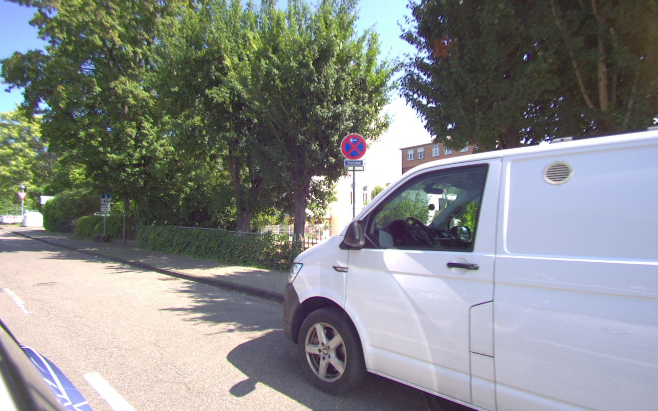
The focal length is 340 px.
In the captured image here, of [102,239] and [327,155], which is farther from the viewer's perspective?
[102,239]

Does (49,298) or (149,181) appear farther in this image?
(149,181)

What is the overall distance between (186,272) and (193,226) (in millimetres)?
6388

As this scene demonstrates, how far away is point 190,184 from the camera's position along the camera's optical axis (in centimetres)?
1607

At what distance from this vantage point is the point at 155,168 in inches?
614

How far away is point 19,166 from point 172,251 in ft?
127

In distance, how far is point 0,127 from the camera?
39408 millimetres

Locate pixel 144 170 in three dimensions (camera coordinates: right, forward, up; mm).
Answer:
(-8622, 16415, 1563)

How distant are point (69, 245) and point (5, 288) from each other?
18.0 meters

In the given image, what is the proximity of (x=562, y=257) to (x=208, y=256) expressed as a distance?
11.2m

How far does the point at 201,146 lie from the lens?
11164 millimetres

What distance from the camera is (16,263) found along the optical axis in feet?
48.3

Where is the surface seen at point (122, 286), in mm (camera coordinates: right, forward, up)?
(-5703, 9659, -2267)

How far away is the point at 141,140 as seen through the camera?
54.0ft

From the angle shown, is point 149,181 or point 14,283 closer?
point 14,283

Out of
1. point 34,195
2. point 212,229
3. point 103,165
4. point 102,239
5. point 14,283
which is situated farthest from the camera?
point 34,195

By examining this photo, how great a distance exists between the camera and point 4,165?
138 ft

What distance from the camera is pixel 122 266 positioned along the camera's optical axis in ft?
44.4

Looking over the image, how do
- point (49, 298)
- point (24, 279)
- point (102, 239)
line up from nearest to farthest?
1. point (49, 298)
2. point (24, 279)
3. point (102, 239)

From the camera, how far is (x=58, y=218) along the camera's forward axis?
24.8 m

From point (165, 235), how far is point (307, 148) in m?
10.2

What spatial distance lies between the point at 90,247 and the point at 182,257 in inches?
498

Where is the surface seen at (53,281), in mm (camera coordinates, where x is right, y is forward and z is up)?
(-8138, 10307, -2253)
